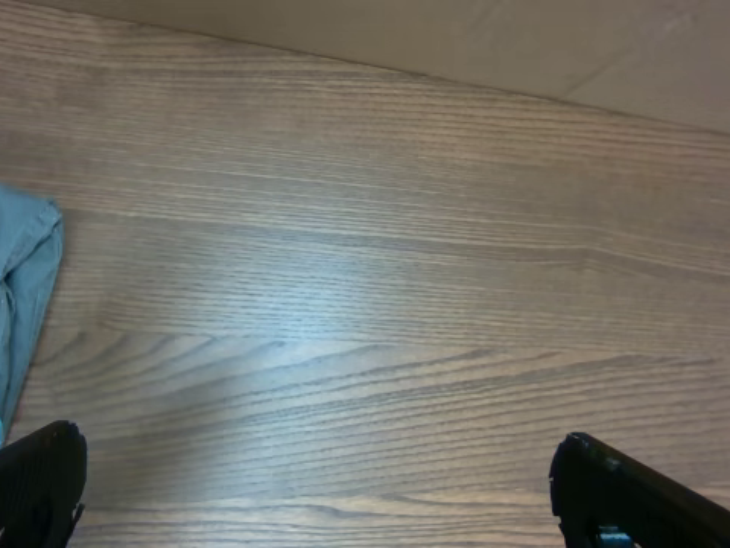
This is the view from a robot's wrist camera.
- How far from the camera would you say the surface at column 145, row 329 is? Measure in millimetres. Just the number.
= 358
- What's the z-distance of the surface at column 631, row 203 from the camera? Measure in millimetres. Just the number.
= 538
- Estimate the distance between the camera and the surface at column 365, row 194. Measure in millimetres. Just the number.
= 438
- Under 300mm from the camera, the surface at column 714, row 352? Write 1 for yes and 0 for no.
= 0
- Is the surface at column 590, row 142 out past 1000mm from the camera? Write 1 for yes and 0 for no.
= 0
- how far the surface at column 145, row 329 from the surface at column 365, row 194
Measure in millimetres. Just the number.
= 215
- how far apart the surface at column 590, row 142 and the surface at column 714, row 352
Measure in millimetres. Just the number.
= 252
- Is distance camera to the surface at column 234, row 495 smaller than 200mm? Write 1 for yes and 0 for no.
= 0
